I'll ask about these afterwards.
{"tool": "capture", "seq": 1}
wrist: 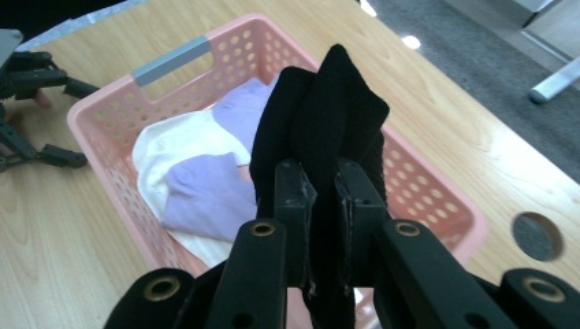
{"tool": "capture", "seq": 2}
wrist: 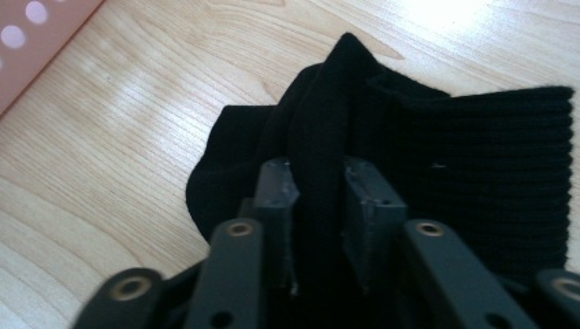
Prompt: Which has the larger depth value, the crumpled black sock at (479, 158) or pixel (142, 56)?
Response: pixel (142, 56)

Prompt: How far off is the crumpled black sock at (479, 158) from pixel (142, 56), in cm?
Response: 15.8

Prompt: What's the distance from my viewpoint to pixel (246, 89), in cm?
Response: 15.0

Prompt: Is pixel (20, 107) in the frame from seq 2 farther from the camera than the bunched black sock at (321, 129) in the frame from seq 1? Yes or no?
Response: Yes

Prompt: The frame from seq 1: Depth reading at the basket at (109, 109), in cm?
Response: 27.3

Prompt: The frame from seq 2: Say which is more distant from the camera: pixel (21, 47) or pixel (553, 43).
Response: pixel (553, 43)

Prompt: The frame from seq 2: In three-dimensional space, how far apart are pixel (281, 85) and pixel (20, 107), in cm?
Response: 12.9

